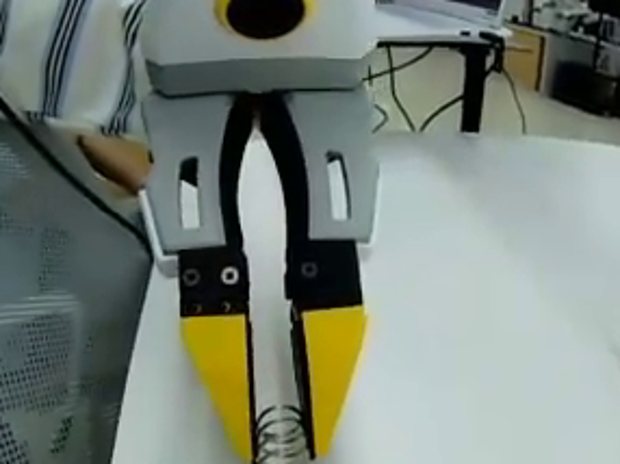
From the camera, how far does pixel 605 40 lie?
419.4cm

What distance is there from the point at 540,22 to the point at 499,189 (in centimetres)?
580.1

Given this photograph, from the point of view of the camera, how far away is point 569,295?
0.947ft

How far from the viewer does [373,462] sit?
18.4 cm

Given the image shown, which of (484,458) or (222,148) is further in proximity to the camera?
(484,458)

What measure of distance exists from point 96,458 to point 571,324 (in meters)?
0.305

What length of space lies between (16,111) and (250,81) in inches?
6.83

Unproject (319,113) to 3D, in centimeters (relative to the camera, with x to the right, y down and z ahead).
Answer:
(0.4, -4.3, 16.4)

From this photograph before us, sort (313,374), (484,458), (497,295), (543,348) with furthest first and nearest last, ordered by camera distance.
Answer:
(497,295)
(543,348)
(484,458)
(313,374)

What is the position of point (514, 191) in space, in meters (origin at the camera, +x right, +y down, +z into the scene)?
(0.208, -0.048, 0.437)

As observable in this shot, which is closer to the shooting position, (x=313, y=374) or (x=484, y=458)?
(x=313, y=374)

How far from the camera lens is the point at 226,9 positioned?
0.390 feet

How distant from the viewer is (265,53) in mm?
140

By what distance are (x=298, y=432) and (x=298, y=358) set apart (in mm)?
24

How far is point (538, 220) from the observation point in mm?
386

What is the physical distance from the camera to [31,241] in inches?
9.47

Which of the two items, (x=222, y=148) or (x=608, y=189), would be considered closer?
(x=222, y=148)

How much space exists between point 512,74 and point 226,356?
5671 mm

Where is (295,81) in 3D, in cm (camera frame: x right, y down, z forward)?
(-0.4, -5.4, 15.8)

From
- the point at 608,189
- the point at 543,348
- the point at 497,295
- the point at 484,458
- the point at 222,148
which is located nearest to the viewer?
the point at 222,148

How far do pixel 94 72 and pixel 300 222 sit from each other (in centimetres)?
16.0

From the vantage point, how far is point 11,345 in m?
0.199

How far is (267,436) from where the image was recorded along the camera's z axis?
133 millimetres
